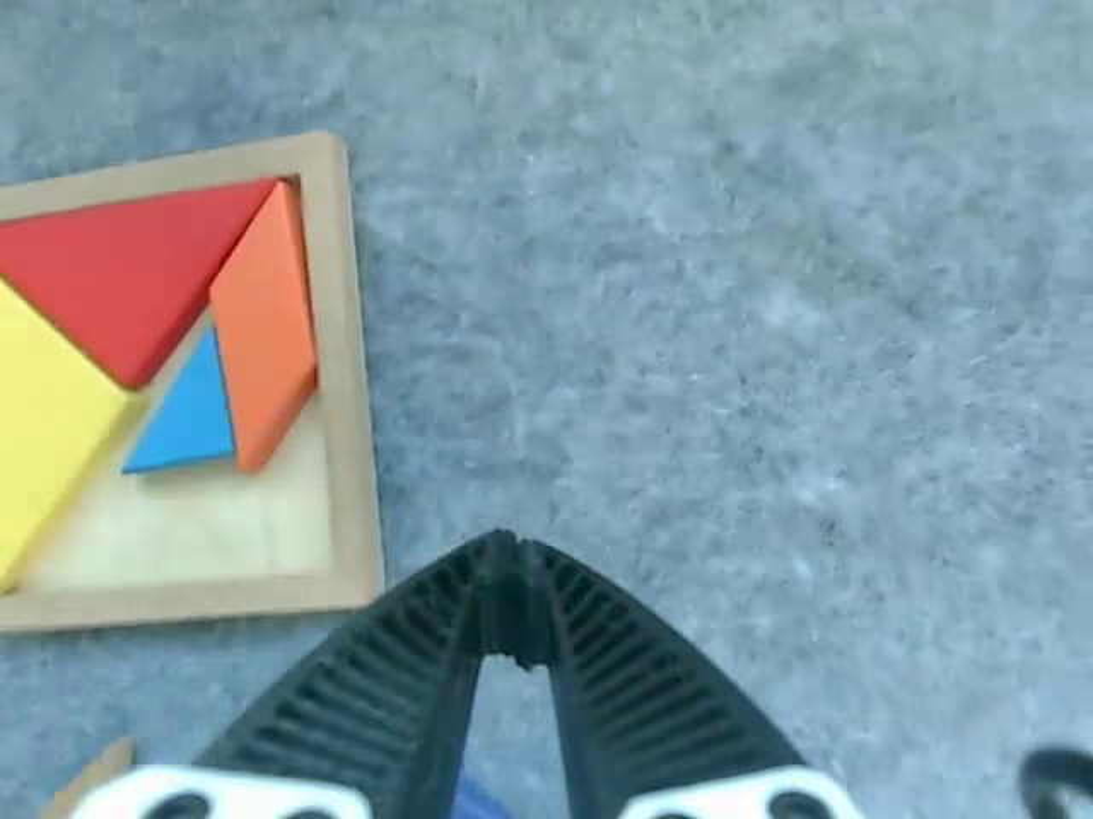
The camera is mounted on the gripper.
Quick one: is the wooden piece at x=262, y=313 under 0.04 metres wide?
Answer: yes
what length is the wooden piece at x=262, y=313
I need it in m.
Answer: 0.057 metres
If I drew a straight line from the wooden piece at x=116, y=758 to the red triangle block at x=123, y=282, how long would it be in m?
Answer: 0.124 metres
